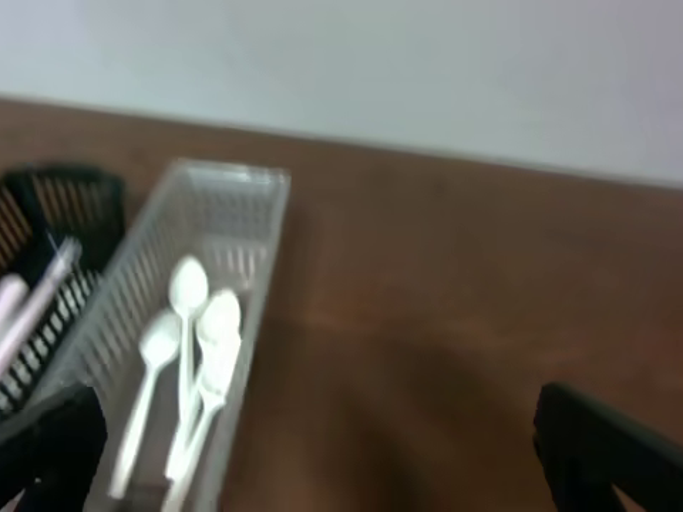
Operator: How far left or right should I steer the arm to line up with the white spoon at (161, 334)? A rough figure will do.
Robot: Maybe 14 centimeters left.
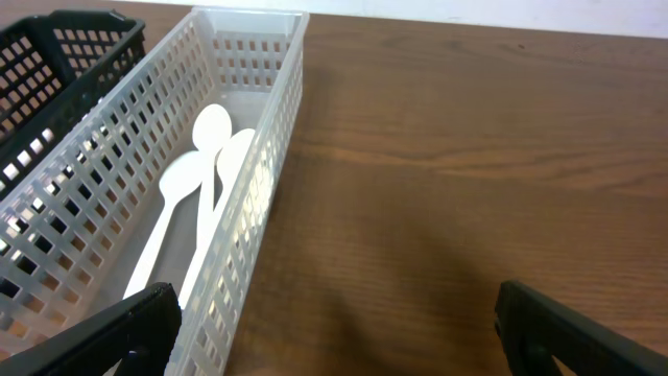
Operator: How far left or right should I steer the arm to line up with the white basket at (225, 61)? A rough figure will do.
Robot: Maybe 12 centimeters left.
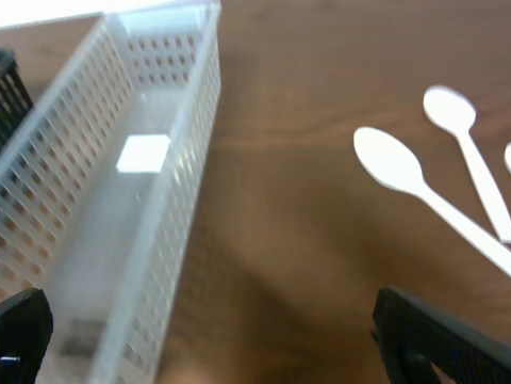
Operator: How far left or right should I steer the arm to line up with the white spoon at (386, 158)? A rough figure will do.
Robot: Maybe 15 centimeters right.
